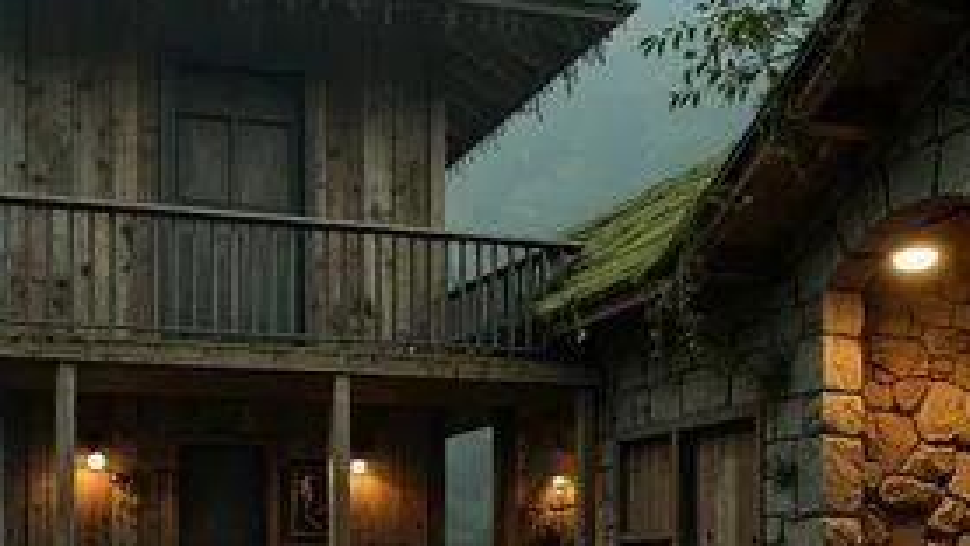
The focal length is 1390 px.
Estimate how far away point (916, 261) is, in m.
9.148
